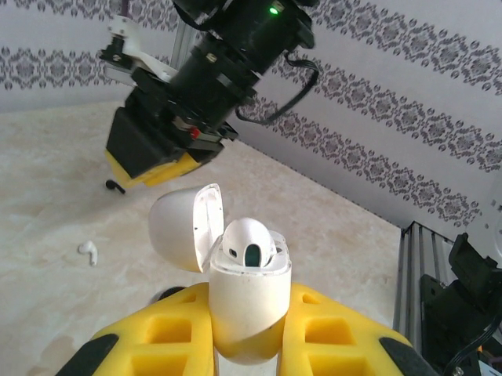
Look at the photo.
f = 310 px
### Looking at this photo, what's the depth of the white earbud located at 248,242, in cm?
That's 7.0 centimeters.

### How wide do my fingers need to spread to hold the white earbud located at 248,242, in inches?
roughly 0.5 inches

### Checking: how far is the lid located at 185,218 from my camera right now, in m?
It's roughly 0.072 meters from the lens.

